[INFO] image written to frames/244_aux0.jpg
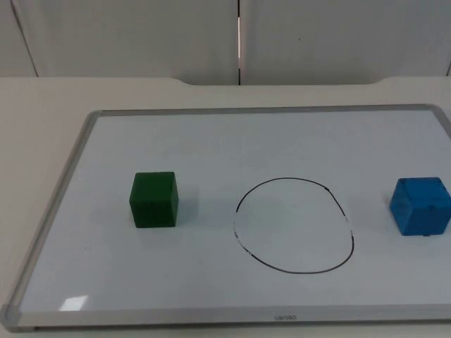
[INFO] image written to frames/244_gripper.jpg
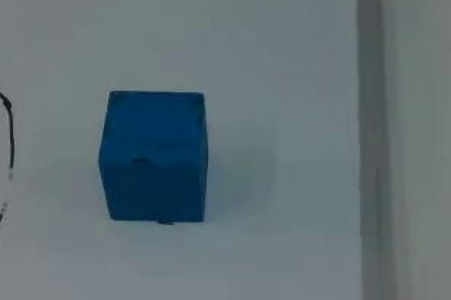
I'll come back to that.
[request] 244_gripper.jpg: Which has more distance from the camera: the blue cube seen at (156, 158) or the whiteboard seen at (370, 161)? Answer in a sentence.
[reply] As for the whiteboard seen at (370, 161) and the blue cube seen at (156, 158), the farther away is the whiteboard.
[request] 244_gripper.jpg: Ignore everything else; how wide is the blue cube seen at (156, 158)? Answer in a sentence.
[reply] The span of the blue cube seen at (156, 158) from edge to edge is 5.3 centimetres.
